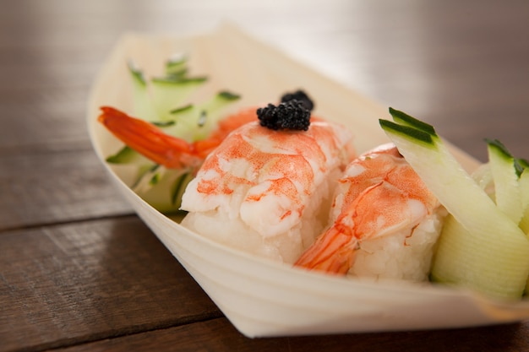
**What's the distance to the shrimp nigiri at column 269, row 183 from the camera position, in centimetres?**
26.1 cm.

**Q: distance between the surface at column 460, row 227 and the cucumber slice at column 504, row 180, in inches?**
0.7 in.

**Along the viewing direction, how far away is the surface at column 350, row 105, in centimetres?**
38.0 cm.

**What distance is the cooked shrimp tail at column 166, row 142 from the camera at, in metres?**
0.307 m.

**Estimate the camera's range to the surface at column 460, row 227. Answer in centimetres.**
26.3 cm.

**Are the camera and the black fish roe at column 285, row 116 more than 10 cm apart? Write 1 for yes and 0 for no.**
1

